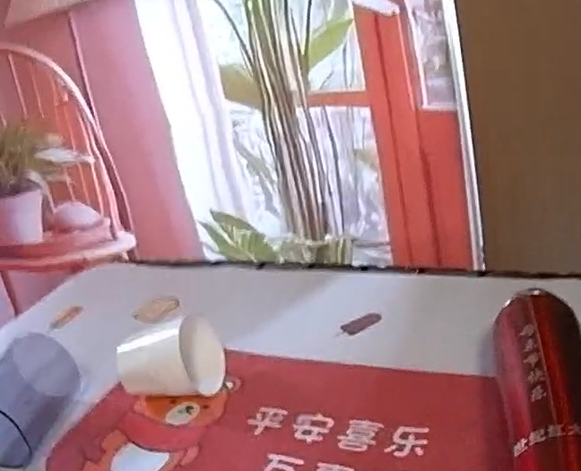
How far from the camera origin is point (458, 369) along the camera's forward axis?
466 mm

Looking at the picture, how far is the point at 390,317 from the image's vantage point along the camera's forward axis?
555 mm

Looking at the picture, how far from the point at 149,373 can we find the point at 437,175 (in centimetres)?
46.3

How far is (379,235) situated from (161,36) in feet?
1.274

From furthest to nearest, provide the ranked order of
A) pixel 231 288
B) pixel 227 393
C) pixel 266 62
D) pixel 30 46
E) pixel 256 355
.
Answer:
pixel 30 46, pixel 266 62, pixel 231 288, pixel 256 355, pixel 227 393

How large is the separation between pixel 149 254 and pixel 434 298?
0.554m

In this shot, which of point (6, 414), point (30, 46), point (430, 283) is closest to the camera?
point (6, 414)

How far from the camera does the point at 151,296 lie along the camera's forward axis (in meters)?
0.702

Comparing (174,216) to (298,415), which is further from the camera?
(174,216)

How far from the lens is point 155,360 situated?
0.486 m

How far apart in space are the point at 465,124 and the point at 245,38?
0.948 feet

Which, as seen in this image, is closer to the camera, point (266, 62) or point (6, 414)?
point (6, 414)

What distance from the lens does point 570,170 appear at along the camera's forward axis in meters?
0.640

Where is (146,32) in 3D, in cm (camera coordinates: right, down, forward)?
(-19.2, -27.2, 84.9)

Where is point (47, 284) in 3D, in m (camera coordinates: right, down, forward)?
(-0.414, 0.073, 1.092)

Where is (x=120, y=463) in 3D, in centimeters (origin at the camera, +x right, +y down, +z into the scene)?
(-12.4, 15.8, 44.8)

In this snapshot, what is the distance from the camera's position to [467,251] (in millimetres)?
833

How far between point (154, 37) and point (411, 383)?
23.53 inches

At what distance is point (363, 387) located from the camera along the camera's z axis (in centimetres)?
47.2

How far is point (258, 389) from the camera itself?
49.8 cm

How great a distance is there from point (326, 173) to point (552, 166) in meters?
0.295

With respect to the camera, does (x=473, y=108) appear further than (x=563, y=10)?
Yes

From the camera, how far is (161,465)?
0.437m
